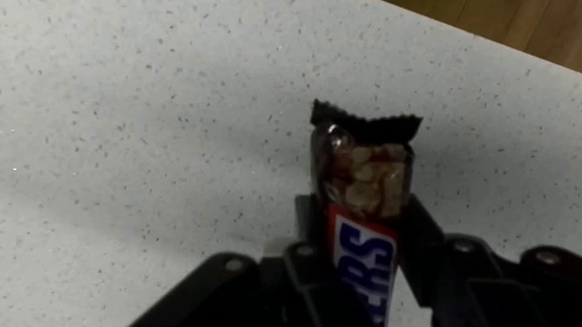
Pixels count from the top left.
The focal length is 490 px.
**Question:** How far away from the viewer does the bar at [367, 172] sit?
**Answer:** 14.6 centimetres

**Question:** How far away from the viewer does the spot at [293, 286] sit?
**Answer:** 11.1 centimetres

**Question:** How far away from the viewer does the spot at [515, 6] sit?
**Answer:** 118.4 centimetres

**Question:** How far away from the viewer does the spot at [89, 141] sit?
**Answer:** 28.2 centimetres

**Question:** How far away from the viewer does the spot at [41, 261] sit?
**Answer:** 30.9 centimetres

**Question:** How far away from the viewer does the spot at [415, 39] sit?
**Answer:** 27.2 centimetres

**Question:** Nearer to camera: the spot at [337, 54], or the spot at [142, 304]?
**Answer:** the spot at [337, 54]

